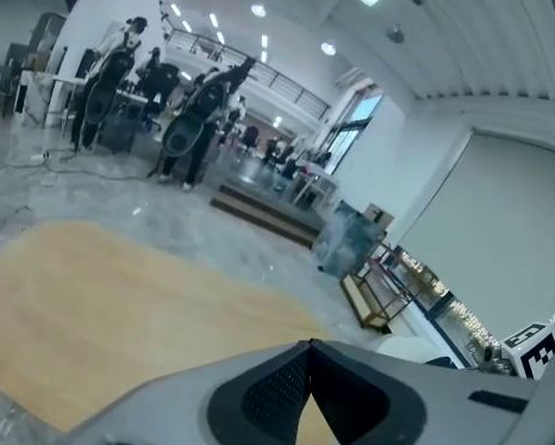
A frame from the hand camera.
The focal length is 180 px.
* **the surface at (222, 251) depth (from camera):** 143.7 cm
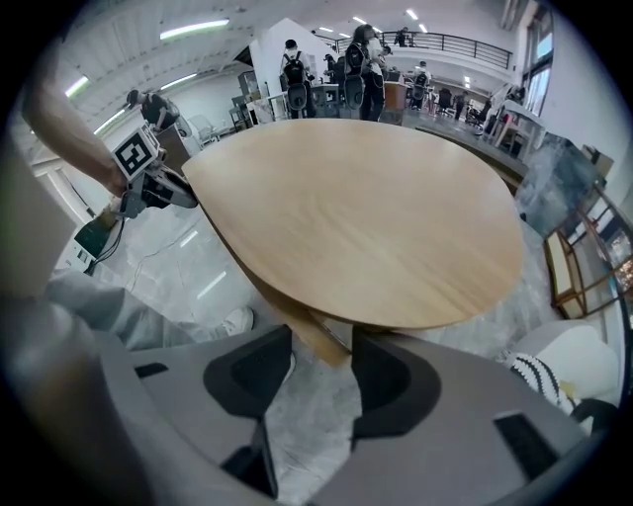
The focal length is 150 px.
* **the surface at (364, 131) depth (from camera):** 20.7 cm
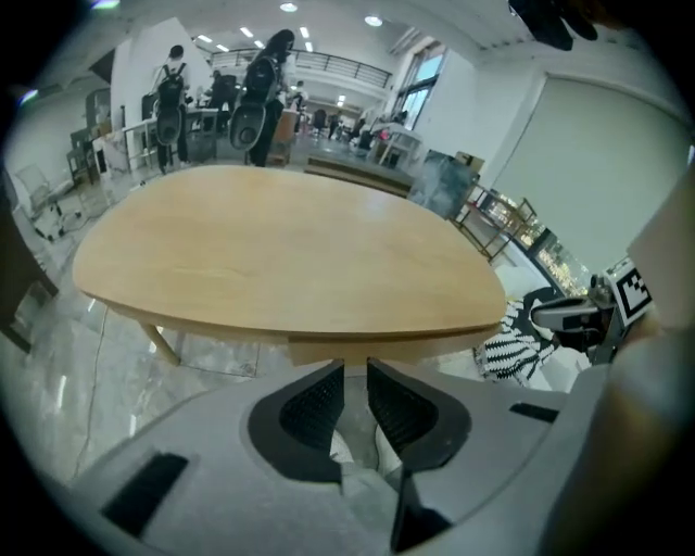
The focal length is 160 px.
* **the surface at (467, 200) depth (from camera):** 160.2 cm
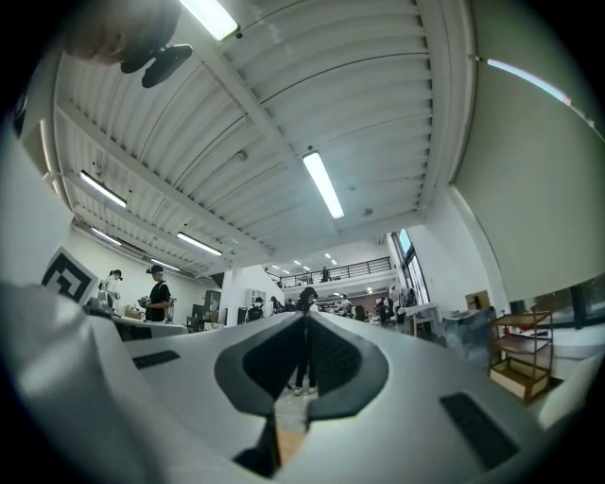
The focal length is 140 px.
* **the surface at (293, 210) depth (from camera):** 252.5 cm
